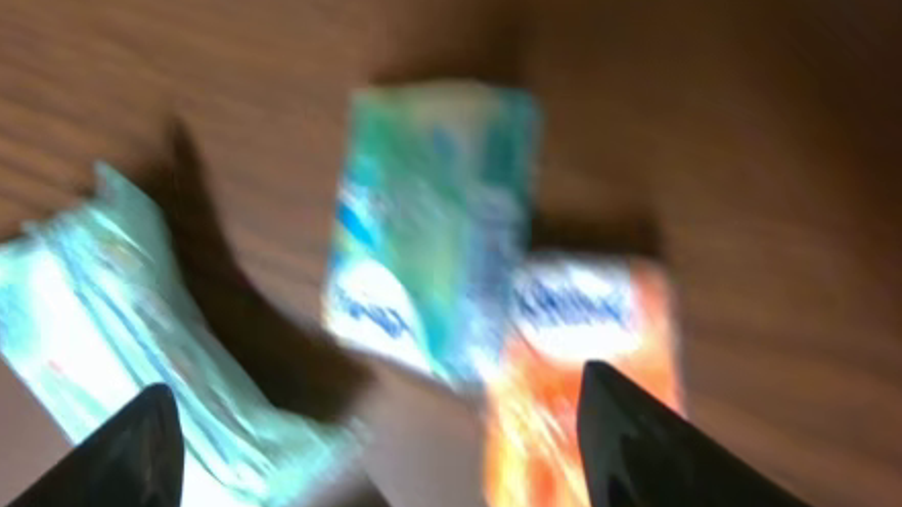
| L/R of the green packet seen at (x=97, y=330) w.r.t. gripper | left |
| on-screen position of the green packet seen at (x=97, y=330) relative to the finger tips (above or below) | above |
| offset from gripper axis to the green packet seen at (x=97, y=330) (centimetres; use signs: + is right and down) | (-8, 4) |
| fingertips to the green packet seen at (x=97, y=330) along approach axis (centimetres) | 8 |
